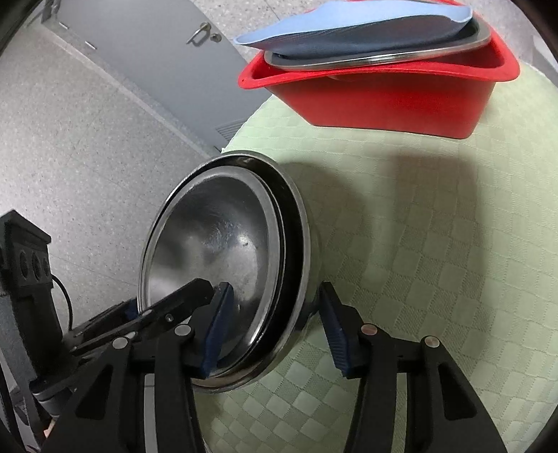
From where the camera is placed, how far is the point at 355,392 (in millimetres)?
93

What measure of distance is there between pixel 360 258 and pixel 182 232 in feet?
0.444

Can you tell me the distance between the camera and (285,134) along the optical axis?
204 millimetres

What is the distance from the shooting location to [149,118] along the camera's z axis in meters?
1.214

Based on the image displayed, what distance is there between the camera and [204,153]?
5.283ft

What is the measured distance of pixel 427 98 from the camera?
0.319ft

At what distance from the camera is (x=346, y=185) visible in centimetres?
14.9

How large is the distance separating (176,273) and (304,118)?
0.175 metres

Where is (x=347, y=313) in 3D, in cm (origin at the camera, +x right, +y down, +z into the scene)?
(3.0, 3.7, 8.7)

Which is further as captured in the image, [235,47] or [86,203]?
[86,203]

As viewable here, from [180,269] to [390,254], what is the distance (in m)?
0.156

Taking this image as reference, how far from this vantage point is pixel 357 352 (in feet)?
0.218

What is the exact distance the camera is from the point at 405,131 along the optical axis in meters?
0.141

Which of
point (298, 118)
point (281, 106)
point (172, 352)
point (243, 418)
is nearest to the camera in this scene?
point (172, 352)

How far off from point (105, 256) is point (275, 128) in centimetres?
142.4

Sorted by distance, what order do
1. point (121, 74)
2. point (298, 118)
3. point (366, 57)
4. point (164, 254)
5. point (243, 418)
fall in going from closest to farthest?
point (366, 57)
point (243, 418)
point (164, 254)
point (298, 118)
point (121, 74)

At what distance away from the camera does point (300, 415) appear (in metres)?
0.100

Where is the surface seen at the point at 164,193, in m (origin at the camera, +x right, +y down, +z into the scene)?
(-0.814, -0.240, 1.417)

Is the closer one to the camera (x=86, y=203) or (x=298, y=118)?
(x=298, y=118)

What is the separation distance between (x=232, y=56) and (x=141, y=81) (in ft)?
2.315

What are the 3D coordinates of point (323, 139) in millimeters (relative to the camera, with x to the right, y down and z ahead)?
(38, -74, 177)

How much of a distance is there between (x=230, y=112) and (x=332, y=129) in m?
1.189

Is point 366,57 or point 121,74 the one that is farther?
point 121,74
